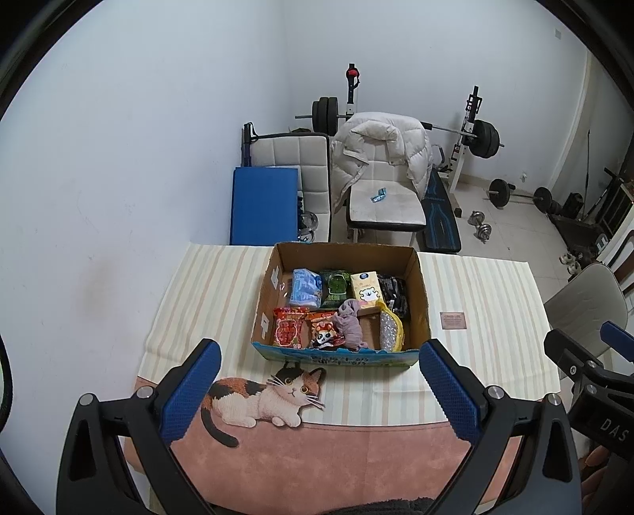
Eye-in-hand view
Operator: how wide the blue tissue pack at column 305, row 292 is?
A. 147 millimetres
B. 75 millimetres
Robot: B.
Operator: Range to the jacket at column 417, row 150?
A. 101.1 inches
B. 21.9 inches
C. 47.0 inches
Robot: C.
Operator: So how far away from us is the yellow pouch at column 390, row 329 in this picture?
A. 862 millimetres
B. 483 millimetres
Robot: B.
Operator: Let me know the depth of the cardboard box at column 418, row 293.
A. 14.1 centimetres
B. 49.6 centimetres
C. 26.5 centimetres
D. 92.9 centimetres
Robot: B.
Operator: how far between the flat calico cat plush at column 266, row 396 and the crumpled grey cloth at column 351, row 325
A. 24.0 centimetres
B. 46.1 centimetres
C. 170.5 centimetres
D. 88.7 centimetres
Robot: A.
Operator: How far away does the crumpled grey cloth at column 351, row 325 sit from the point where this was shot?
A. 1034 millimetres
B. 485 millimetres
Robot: B.
